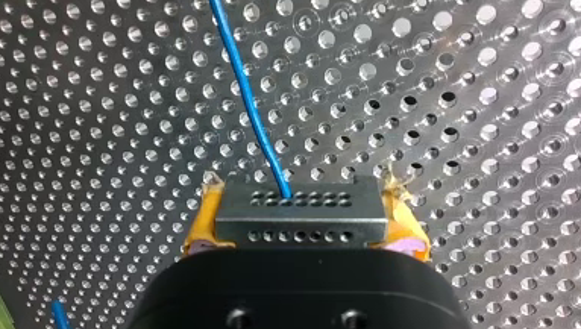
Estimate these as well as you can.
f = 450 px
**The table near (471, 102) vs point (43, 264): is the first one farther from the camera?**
No.

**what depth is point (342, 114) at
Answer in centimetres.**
26.4

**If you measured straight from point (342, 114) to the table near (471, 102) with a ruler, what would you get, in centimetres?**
7.0

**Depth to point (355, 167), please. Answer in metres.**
0.276

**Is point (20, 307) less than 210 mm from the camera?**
No.

